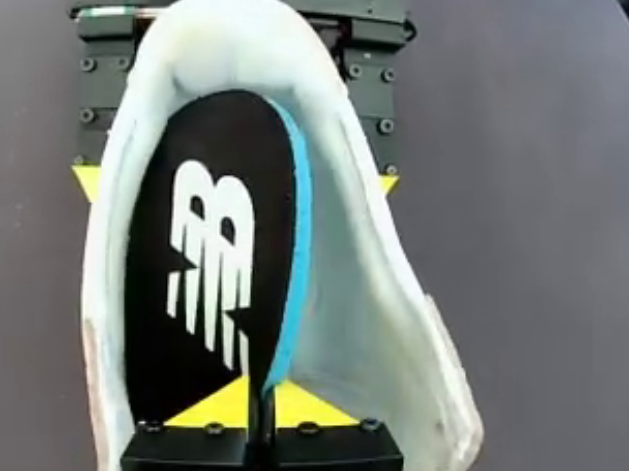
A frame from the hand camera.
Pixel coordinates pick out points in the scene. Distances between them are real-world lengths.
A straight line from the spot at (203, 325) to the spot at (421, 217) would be 5.4 inches long.
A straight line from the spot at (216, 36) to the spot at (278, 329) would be 2.9 inches long.
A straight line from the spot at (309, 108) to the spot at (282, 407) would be 3.1 inches long.
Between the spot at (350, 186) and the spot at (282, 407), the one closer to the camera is the spot at (282, 407).
